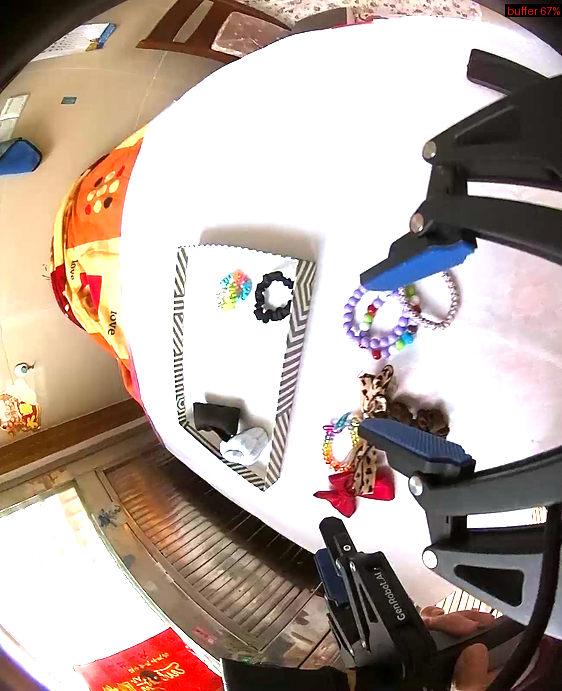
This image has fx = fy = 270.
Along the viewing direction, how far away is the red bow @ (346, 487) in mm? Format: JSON {"answer_mm": 285}
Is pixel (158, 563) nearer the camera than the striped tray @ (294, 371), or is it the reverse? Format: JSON {"answer": "striped tray @ (294, 371)"}
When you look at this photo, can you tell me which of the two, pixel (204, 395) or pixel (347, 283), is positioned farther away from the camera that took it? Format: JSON {"answer": "pixel (204, 395)"}
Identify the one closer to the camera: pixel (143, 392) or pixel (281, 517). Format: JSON {"answer": "pixel (281, 517)"}
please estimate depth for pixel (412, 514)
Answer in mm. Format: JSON {"answer_mm": 267}
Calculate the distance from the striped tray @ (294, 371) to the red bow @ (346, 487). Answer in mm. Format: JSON {"answer_mm": 154}
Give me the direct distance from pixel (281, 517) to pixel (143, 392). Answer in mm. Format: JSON {"answer_mm": 386}
